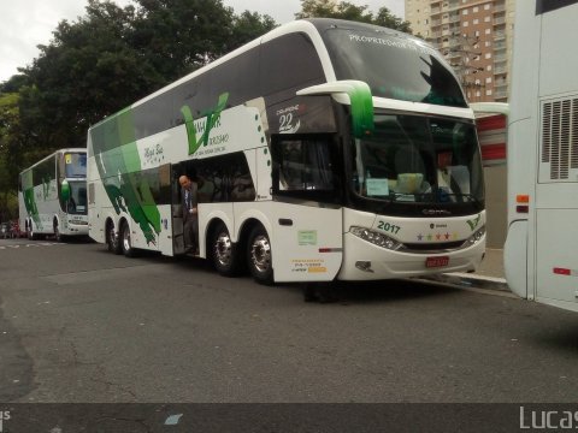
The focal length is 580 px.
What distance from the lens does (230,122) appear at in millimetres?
10306

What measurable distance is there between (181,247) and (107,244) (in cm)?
677

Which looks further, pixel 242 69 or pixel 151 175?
pixel 151 175

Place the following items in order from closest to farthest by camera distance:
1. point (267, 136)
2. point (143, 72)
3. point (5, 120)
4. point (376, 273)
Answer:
point (376, 273), point (267, 136), point (143, 72), point (5, 120)

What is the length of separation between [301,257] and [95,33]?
22024 mm

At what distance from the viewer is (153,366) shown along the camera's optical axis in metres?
5.36

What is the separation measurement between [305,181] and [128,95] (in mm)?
19747

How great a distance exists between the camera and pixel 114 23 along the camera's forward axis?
88.8 ft

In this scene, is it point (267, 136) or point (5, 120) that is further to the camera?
point (5, 120)

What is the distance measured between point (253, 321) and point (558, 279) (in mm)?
3535

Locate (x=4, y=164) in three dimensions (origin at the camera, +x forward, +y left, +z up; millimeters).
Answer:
(45474, 21881, 4030)

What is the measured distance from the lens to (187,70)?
87.9 ft

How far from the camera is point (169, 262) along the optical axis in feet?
47.5

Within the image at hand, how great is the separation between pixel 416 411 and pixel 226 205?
7.01 metres

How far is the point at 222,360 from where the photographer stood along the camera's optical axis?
5.44 meters

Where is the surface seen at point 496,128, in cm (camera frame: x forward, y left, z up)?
(1083, -391, 167)

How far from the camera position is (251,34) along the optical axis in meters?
28.3

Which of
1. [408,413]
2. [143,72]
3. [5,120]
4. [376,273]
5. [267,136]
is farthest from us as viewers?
[5,120]

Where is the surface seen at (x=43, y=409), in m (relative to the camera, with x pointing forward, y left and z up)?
(4.38, 1.82, -1.43)

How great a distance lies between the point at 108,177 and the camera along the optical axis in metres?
16.9

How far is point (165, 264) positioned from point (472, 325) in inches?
366

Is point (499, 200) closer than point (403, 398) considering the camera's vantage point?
No

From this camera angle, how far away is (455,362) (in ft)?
16.6
